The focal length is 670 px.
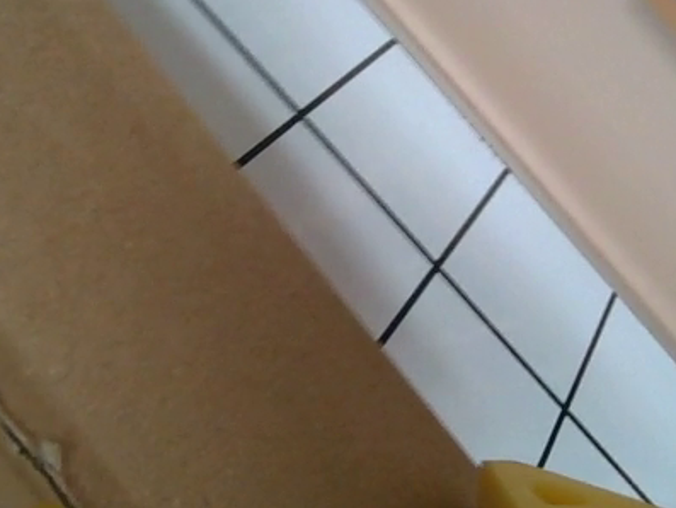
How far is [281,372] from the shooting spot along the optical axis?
0.087 meters

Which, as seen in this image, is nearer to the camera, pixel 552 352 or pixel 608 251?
pixel 552 352

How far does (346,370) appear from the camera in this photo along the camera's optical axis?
93 millimetres

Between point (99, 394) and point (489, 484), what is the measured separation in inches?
1.98

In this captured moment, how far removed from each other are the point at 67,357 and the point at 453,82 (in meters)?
0.363

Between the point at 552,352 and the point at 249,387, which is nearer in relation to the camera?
the point at 249,387

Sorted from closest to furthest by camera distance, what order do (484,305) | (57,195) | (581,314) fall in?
1. (57,195)
2. (484,305)
3. (581,314)

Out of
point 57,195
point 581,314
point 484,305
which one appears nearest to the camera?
point 57,195

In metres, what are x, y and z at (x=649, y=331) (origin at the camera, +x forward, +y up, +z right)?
(0.414, -0.047, 0.190)

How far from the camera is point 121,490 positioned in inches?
2.82

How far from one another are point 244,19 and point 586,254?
24.1cm

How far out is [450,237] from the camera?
0.349 metres

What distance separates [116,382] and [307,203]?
0.767 feet

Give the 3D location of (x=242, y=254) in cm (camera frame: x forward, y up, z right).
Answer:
(9.0, 0.0, -1.3)

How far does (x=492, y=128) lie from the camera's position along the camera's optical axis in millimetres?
407

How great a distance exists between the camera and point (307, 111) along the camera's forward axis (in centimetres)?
32.8

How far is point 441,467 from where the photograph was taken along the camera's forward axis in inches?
3.71

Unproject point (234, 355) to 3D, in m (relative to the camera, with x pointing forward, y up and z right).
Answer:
(0.085, -0.013, -0.013)

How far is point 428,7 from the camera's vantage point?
40.6 cm

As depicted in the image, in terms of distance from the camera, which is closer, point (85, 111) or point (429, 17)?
point (85, 111)

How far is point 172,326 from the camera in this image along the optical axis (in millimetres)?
82

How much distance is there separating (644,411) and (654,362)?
0.037m
